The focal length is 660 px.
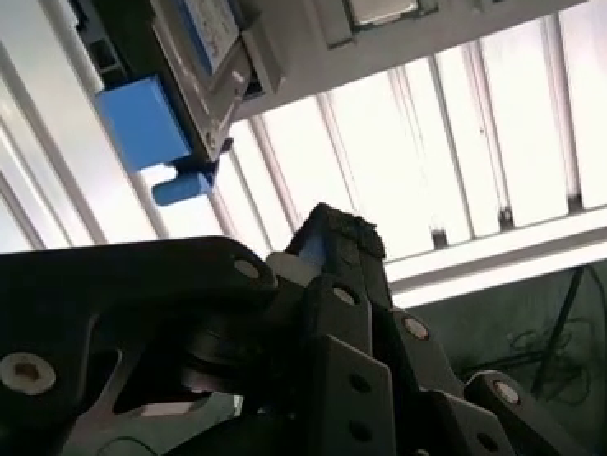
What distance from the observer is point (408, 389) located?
108 millimetres

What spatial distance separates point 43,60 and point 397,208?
213 millimetres

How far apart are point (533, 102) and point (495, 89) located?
22mm

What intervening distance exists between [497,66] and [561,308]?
3.609 feet

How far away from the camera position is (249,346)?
11.0 cm

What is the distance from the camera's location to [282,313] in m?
0.115

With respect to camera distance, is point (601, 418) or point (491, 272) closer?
point (491, 272)

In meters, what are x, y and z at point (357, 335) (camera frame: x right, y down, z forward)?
(0.009, 0.018, 0.111)

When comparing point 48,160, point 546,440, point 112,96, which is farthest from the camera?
point 48,160

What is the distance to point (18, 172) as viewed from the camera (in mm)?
388

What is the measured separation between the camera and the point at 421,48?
339mm

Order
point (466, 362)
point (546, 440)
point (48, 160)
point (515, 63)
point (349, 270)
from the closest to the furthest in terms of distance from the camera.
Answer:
point (546, 440)
point (349, 270)
point (515, 63)
point (48, 160)
point (466, 362)

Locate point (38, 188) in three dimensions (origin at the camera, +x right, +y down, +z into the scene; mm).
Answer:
(-159, -23, 393)

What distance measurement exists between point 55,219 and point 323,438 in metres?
0.361

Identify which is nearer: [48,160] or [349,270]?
[349,270]

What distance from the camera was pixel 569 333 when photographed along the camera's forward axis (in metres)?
1.419

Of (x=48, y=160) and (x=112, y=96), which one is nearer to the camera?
(x=112, y=96)

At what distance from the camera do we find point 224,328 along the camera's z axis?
0.352 ft

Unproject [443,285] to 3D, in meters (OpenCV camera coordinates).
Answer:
(0.088, 0.037, 0.411)

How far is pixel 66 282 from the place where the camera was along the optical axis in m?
0.088

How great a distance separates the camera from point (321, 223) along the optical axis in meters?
0.158

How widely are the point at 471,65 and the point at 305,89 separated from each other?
88mm

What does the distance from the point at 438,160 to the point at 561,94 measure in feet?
0.239
